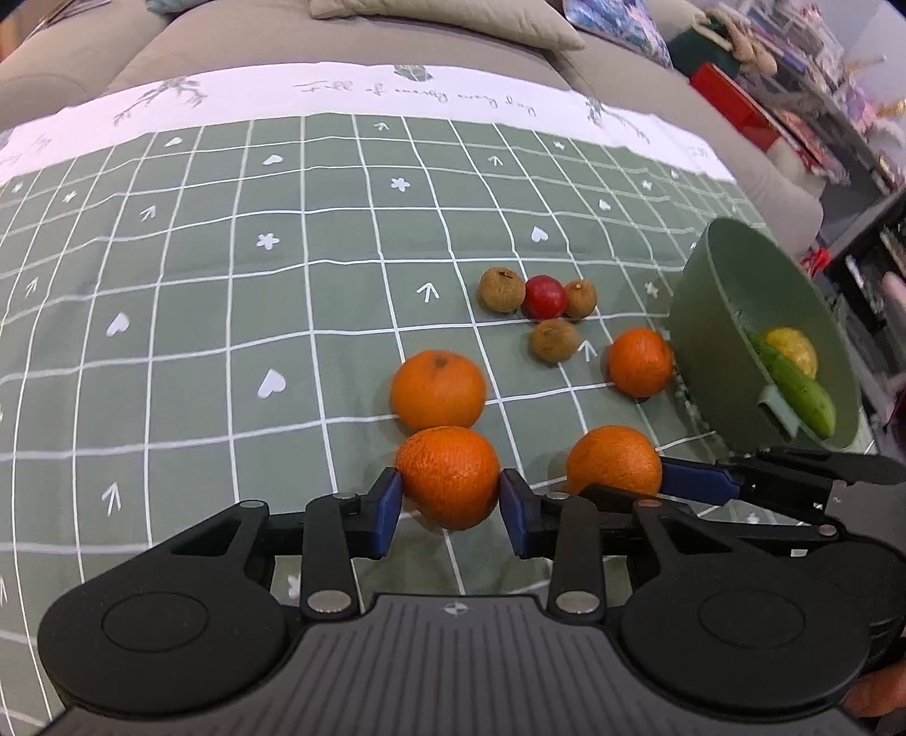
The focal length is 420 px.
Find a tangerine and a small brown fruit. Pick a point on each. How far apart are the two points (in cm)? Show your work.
Tangerine: at (448, 469), depth ≈ 14.3 cm
Small brown fruit: at (555, 341), depth ≈ 23.3 cm
Offset across the image ≈ 7.9 cm
Depth offset = 23.3 − 14.3 = 9.0 cm
Total distance = √(offset across the image² + depth offset²) = √(7.9² + 9.0²) = 12.0 cm
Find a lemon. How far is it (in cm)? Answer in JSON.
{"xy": [787, 341], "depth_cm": 25.9}
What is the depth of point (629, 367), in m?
0.234
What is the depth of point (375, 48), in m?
0.419
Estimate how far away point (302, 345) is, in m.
0.211
